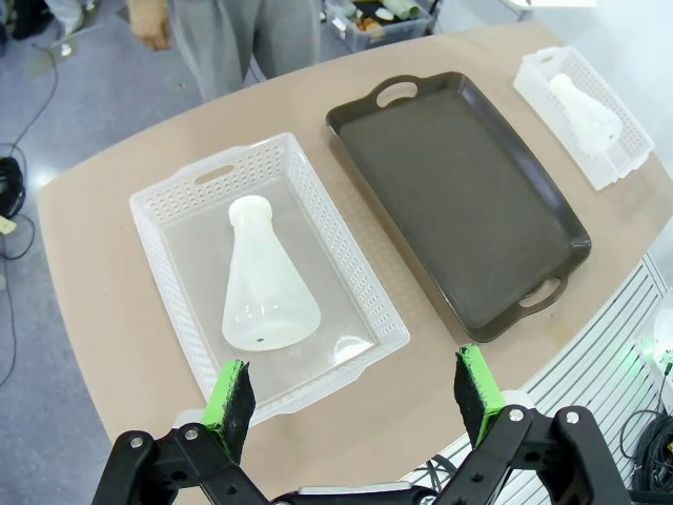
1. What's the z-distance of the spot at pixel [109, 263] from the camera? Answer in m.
0.442 m
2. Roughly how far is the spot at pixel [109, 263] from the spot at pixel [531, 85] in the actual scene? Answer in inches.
29.8 in
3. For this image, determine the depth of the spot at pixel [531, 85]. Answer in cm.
60.1 cm
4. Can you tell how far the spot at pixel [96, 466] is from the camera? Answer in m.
1.046 m
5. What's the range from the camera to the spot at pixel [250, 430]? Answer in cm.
40.4 cm
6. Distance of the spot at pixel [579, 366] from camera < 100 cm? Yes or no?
yes
